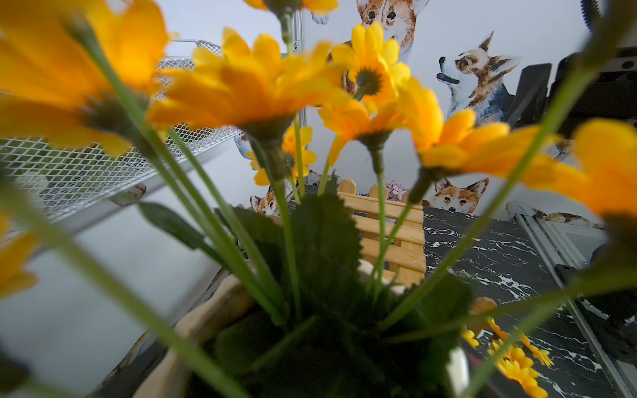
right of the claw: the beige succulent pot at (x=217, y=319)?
no
